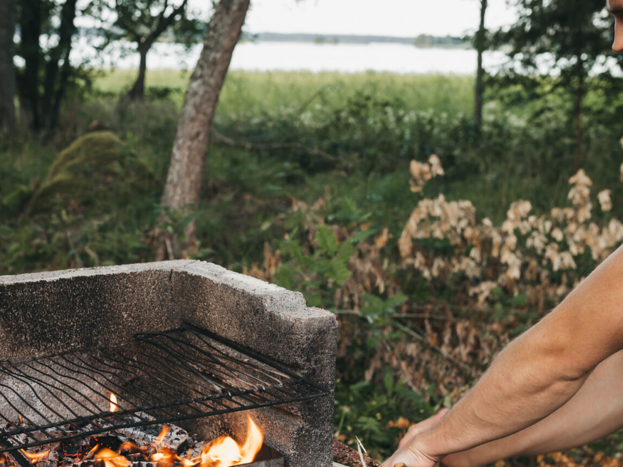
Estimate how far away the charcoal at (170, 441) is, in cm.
255.1
